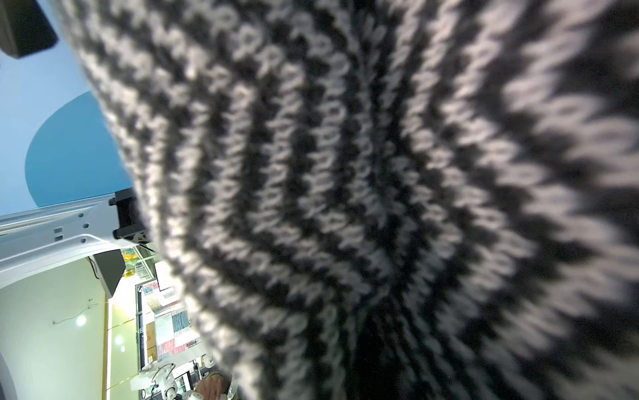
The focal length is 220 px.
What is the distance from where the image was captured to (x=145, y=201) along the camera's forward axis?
0.063m

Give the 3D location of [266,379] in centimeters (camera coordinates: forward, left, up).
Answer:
(5.4, 1.3, -4.2)

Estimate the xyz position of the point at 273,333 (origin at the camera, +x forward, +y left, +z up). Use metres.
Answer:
(0.056, 0.011, -0.033)

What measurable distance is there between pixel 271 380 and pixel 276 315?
0.53 inches

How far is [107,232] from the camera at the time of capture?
0.296 metres

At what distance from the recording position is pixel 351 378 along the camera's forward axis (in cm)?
6.4

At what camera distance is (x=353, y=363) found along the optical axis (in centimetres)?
6.7

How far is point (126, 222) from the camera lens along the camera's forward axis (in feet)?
1.000

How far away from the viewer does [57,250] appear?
0.914ft

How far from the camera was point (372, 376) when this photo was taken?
0.214 ft

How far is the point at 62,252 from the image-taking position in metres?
0.281
